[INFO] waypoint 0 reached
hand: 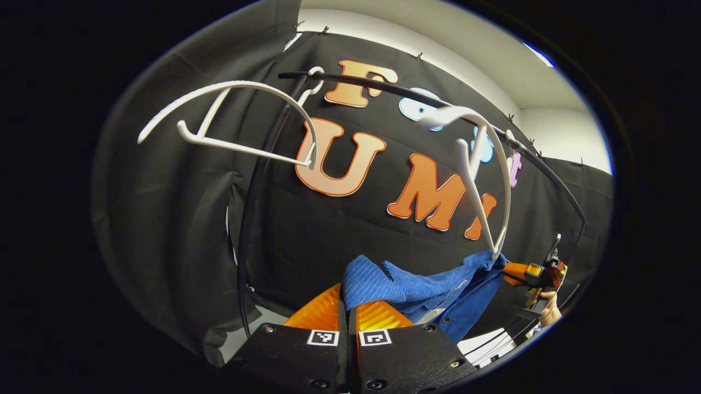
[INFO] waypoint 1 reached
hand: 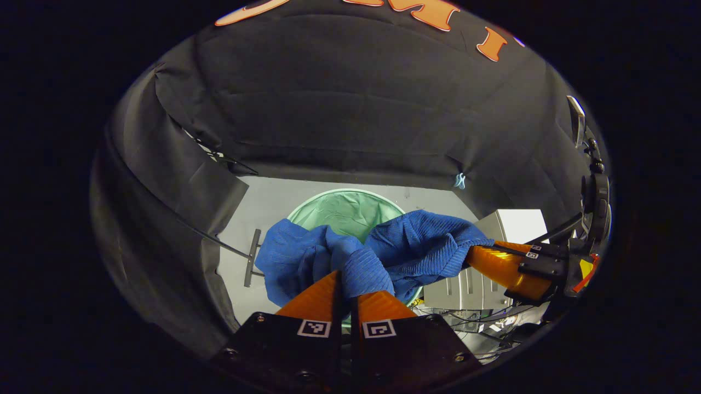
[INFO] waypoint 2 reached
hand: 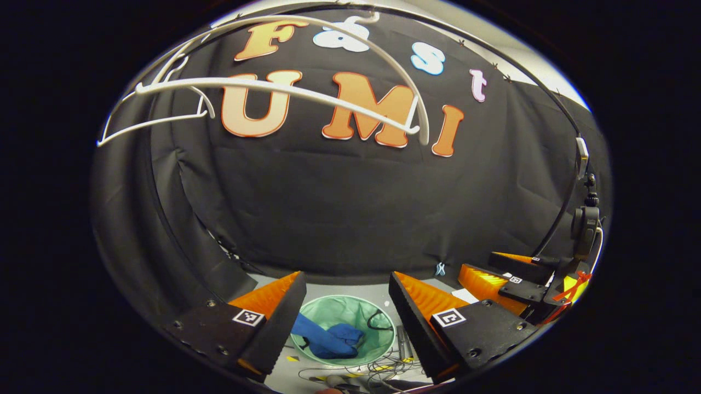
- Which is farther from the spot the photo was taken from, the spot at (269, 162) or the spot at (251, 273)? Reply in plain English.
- The spot at (251, 273), I'd say.
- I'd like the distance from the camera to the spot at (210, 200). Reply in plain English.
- Roughly 592 millimetres from the viewpoint.
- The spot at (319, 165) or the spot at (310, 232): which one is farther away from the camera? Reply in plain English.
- That's the spot at (310, 232).
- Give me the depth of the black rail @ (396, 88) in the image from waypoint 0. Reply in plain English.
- Somewhere near 196 millimetres.
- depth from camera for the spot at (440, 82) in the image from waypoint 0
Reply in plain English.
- I'd estimate 596 millimetres.
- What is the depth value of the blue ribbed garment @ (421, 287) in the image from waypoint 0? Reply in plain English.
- It's 125 millimetres away.
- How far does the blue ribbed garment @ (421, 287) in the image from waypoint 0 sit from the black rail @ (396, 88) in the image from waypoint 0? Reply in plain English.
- Approximately 275 millimetres.
